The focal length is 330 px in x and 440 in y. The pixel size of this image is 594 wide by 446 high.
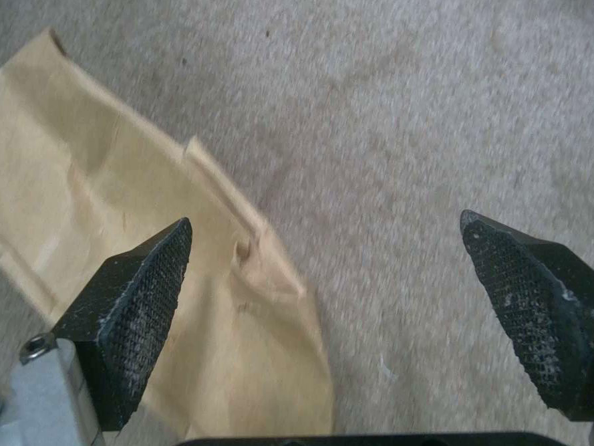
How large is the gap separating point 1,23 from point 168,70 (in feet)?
0.35

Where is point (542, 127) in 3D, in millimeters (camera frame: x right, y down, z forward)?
(172, -50, 222)

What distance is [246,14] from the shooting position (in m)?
0.22

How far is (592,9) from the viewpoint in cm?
24.3

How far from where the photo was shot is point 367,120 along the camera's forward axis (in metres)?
0.21

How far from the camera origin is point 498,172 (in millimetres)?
213

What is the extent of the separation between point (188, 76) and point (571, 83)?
0.27 metres

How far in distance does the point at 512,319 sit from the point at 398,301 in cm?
9.9

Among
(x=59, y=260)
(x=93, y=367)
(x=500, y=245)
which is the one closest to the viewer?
(x=93, y=367)

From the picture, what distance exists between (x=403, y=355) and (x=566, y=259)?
114mm

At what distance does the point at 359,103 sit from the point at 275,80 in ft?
0.19

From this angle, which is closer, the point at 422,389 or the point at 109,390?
the point at 109,390

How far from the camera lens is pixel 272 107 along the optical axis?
212 millimetres

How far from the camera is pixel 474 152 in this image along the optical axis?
0.705 ft

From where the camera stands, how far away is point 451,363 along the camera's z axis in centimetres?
18.7

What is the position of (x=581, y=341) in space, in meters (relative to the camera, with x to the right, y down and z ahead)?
(0.064, 0.020, 0.072)

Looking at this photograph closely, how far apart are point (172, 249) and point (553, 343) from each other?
111mm

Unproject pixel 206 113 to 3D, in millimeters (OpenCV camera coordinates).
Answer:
(-58, -53, 207)

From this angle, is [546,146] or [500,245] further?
[546,146]

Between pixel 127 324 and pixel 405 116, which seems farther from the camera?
pixel 405 116

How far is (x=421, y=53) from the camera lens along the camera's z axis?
22.8 cm

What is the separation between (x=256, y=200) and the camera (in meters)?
0.20

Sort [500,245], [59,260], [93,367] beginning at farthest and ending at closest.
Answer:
1. [59,260]
2. [500,245]
3. [93,367]
